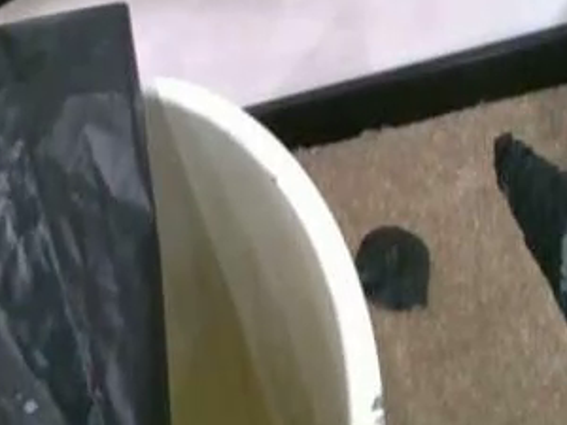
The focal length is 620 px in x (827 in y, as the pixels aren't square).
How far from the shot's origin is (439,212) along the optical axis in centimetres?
55.1

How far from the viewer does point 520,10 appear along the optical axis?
55.1 cm

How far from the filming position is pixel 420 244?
53.9 centimetres

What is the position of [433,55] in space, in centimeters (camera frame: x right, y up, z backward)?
(12.9, 10.5, -56.5)

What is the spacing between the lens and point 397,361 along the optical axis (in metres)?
0.496

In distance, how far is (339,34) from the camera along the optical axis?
53.0 centimetres

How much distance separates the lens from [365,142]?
59.2cm

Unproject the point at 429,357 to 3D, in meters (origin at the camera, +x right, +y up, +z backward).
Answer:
(0.106, -0.081, -0.494)

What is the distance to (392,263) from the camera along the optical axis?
0.537 metres

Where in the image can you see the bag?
[25, 182]

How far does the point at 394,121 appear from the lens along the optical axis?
0.594m
